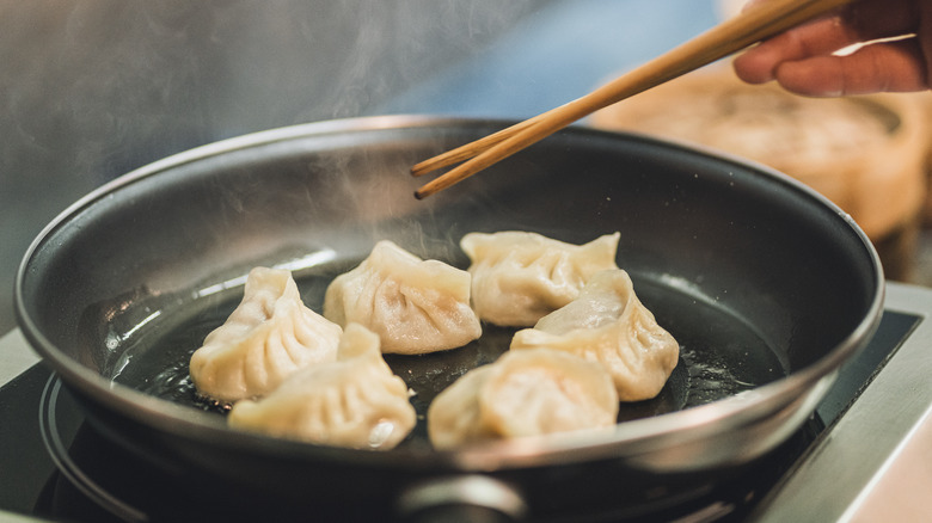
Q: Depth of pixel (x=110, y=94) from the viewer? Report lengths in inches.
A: Roughly 21.5 in.
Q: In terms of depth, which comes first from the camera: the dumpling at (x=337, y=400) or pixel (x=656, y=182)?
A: The dumpling at (x=337, y=400).
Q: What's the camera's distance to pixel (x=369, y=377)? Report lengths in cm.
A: Roughly 41.7 cm.
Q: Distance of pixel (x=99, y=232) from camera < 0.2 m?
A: No.
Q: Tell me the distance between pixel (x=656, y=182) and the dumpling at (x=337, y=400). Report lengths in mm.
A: Roughly 204 mm.
